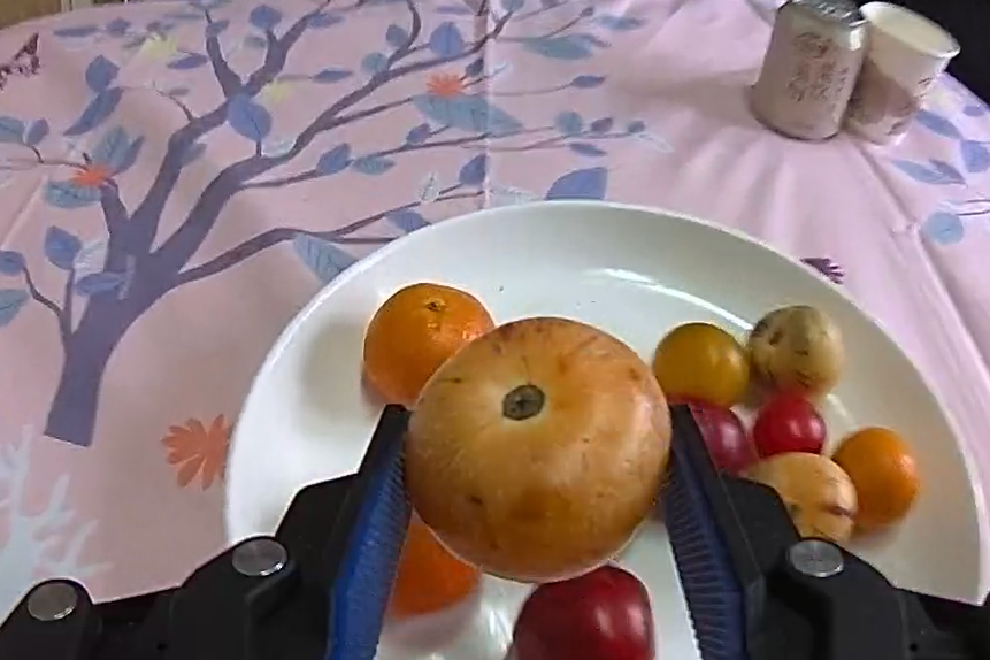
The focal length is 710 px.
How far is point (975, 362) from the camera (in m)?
0.31
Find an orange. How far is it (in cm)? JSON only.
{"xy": [420, 325], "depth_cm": 23.1}
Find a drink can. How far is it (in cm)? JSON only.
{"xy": [816, 51], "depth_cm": 41.2}
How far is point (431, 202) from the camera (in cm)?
35.8
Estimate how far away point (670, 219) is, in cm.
30.7
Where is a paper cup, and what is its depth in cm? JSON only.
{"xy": [905, 51], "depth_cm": 40.8}
